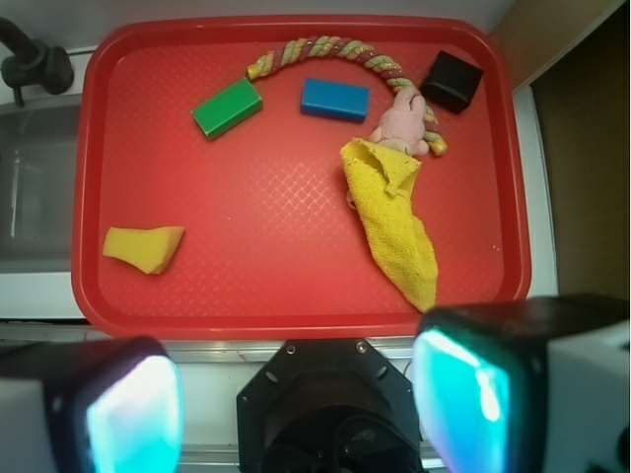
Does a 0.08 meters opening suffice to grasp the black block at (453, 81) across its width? Yes
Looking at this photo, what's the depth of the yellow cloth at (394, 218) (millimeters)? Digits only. 255
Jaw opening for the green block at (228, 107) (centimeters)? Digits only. 3.2
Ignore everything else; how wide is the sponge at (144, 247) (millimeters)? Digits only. 38
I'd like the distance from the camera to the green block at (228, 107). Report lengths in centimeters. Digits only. 29.3
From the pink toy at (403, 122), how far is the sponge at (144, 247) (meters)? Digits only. 0.245
